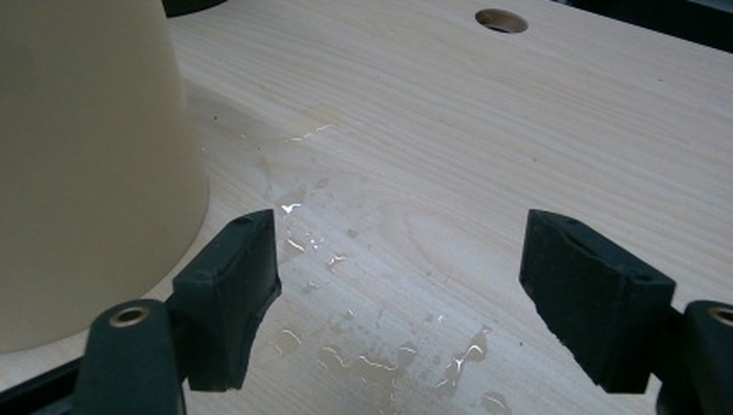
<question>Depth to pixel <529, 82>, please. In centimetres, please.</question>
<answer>~28.5 cm.</answer>
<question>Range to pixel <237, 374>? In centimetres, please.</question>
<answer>~7.4 cm.</answer>
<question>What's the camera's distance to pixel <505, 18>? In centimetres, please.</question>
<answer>~36.0 cm.</answer>
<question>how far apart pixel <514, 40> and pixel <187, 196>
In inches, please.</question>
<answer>~11.8 in.</answer>
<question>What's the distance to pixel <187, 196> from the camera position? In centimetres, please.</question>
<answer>~16.3 cm.</answer>
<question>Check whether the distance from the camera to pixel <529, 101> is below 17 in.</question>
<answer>Yes.</answer>
